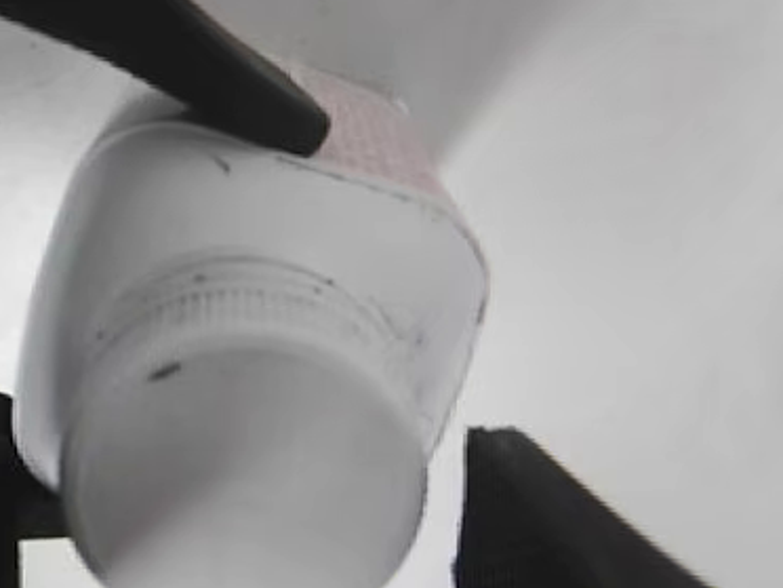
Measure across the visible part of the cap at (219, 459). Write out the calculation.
Physical span ≈ 3.6 cm
Endpoints: (68, 510), (401, 399)
Span in pixels = √((401 − 68)² + (510 − 399)²) = 351 px
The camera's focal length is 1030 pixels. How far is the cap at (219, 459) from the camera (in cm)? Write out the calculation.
Distance = focal length × physical span / span in pixels = 1030 × 3.6 / 351 = 10.6 cm
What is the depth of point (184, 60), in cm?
11.5
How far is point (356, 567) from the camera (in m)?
0.11
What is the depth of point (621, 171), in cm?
21.7
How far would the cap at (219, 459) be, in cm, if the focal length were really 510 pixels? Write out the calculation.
Distance = focal length × physical span / span in pixels = 510 × 3.6 / 351 = 5.2 cm
